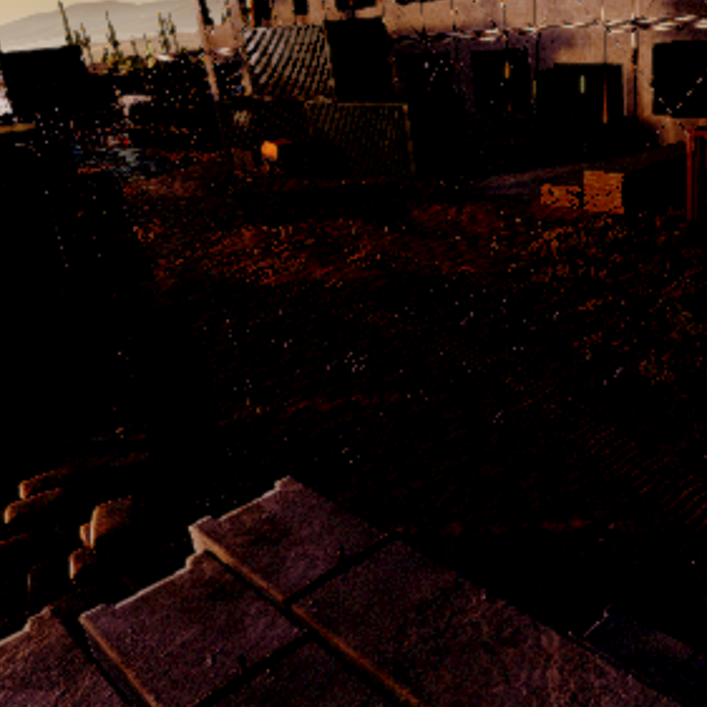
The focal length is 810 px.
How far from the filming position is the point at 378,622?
318cm

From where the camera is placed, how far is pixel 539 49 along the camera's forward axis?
27.1m

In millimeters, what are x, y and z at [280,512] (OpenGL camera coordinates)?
(-316, -780, -4055)

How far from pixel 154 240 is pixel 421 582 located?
21.4m

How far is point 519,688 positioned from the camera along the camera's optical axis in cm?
273

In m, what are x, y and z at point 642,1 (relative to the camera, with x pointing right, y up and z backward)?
(8.90, 10.69, -23.38)

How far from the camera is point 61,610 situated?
6788mm

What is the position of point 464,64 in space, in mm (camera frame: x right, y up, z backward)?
(4424, 10941, -30283)

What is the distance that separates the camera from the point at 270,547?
3.79 metres

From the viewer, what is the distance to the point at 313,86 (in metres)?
29.6

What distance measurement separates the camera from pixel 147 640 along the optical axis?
3362 millimetres

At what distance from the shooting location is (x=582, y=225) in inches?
758

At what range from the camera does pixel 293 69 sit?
30.3 metres
